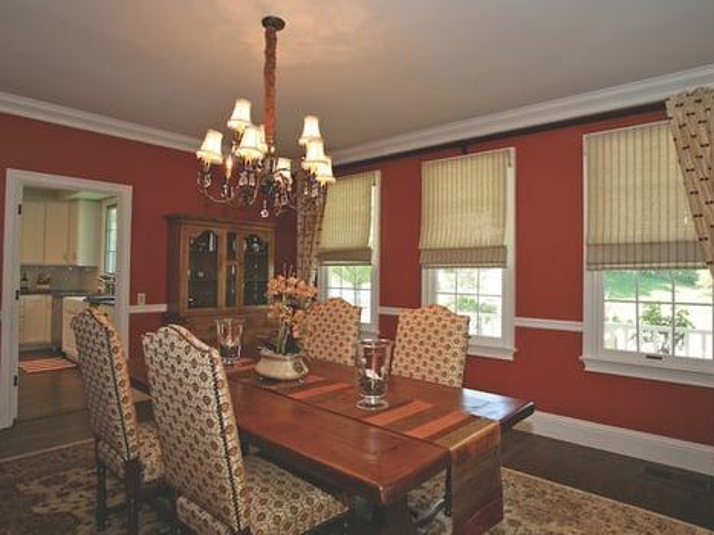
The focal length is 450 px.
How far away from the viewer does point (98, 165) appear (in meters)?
4.16

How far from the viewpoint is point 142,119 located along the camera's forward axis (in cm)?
411

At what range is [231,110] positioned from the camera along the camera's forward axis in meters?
3.81

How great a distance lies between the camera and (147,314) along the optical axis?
4.49m

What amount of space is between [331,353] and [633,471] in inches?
84.5

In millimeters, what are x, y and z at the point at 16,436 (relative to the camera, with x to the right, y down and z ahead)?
(-2579, 1276, 3553)

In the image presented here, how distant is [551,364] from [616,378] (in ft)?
1.55

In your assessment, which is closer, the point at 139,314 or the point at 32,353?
the point at 139,314

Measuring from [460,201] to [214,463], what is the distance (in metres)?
3.22

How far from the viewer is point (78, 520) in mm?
2374

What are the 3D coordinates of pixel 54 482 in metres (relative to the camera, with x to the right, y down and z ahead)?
(-1.79, 1.27, 2.78)

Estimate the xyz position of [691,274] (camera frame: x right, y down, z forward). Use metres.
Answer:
(2.31, 0.05, 3.03)

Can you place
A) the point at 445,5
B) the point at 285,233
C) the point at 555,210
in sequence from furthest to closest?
the point at 285,233
the point at 555,210
the point at 445,5

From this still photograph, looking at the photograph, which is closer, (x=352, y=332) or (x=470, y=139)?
(x=352, y=332)

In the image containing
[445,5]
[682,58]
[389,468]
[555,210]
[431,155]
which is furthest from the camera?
[431,155]

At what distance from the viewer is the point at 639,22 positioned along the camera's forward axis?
230 cm

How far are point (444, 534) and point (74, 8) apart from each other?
3258 mm

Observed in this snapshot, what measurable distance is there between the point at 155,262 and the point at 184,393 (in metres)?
3.41

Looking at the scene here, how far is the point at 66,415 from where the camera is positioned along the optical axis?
13.3ft

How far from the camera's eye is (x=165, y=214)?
4579mm

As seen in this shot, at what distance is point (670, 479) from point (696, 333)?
965 mm

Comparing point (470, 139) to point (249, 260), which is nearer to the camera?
point (470, 139)

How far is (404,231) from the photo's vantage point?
457 centimetres
